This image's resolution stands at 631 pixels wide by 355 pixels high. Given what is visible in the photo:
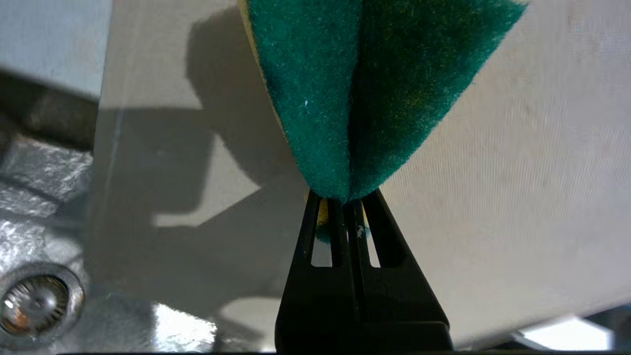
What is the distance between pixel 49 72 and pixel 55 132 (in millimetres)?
190

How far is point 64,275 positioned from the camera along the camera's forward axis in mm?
492

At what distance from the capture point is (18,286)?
0.470 meters

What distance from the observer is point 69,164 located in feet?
1.708

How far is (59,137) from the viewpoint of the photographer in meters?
0.500

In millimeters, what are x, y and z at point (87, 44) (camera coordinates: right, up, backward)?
(-255, 154, -360)

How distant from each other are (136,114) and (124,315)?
333 millimetres

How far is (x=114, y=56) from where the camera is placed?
368 millimetres

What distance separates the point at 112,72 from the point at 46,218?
0.291m

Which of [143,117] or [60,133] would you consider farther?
[60,133]

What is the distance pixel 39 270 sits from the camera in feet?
1.581

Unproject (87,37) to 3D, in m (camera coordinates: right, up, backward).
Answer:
(-0.257, 0.163, -0.362)

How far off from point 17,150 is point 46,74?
0.243 meters

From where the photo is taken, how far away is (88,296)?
1.625ft

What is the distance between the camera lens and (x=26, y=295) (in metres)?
0.471

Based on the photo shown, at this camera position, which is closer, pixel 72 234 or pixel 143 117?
pixel 143 117

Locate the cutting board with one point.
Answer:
[518,173]

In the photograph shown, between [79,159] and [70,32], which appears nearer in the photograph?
[70,32]
